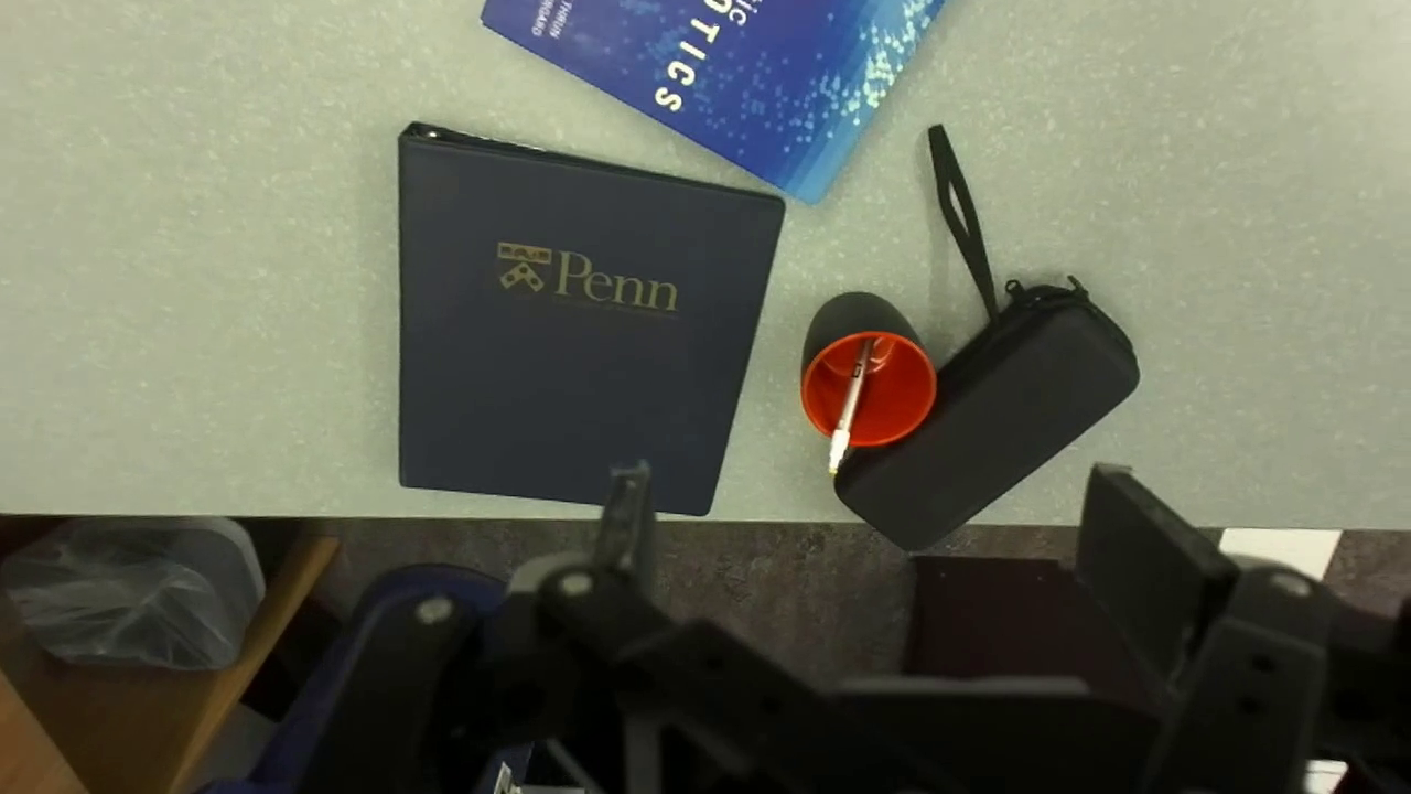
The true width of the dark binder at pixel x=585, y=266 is 258 millimeters.
